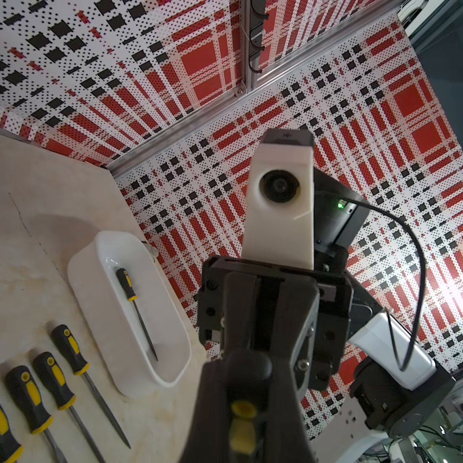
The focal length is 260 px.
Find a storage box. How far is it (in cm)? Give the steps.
Location: (85, 280)
Opposite edges: (96, 234), (164, 388)
Apparent size = √((164 - 96)² + (388 - 234)²) = 168 px
Physical size ≈ 22.6 cm
Distance from the camera = focal length × physical size / apparent size = 260 × 22.6 / 168 = 35.0 cm
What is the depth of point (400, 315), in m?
0.810
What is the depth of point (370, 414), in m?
0.409
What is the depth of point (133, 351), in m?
0.353
